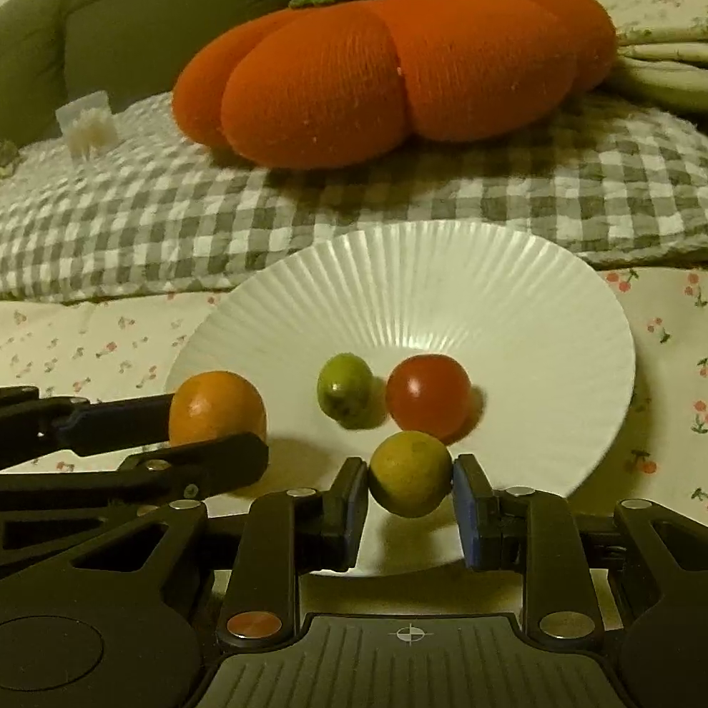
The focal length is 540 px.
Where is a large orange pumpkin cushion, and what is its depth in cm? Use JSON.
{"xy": [390, 75], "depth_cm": 28.6}
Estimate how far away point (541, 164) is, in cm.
32.5
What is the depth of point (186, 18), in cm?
73.2
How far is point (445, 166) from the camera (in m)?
0.339
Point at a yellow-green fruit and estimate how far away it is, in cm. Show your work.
Pixel: (409, 473)
Opposite edges: (410, 431), (410, 518)
Apparent size = 518 - 431 = 87 px
True size: about 2.2 cm
Distance from the camera = focal length * true size / apparent size = 540 * 2.2 / 87 = 13.7 cm
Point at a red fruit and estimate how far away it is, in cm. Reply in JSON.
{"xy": [428, 395], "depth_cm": 21.7}
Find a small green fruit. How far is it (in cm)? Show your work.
Pixel: (343, 385)
Opposite edges: (342, 422), (346, 353)
Apparent size = sqrt((346 - 342)^2 + (422 - 353)^2) = 69 px
True size: about 3.1 cm
Distance from the camera = focal length * true size / apparent size = 540 * 3.1 / 69 = 24.3 cm
